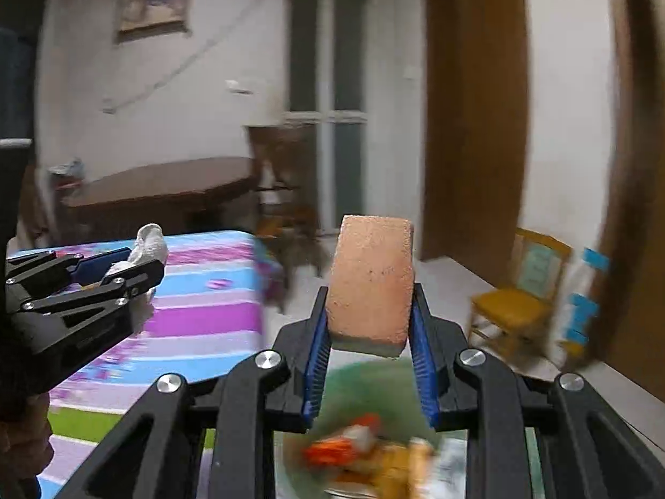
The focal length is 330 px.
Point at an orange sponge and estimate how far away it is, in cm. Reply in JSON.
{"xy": [370, 292], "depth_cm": 11.5}
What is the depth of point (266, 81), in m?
2.050
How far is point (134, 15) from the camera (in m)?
1.504
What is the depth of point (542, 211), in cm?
118.5
